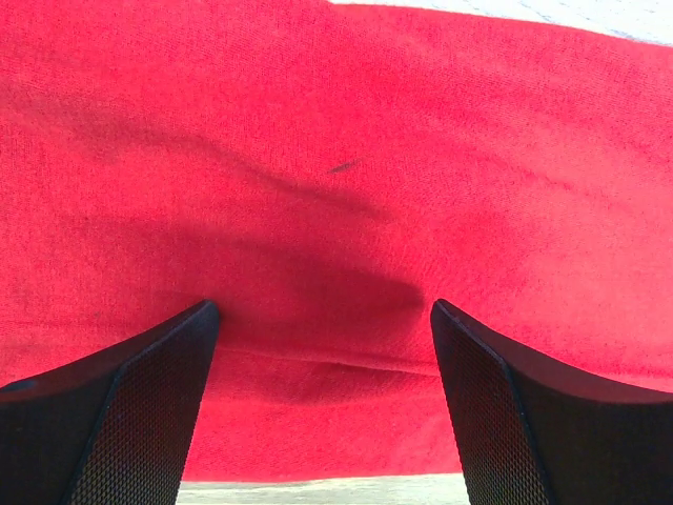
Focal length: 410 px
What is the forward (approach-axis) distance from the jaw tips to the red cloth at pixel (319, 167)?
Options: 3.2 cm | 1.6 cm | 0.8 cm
3.2 cm

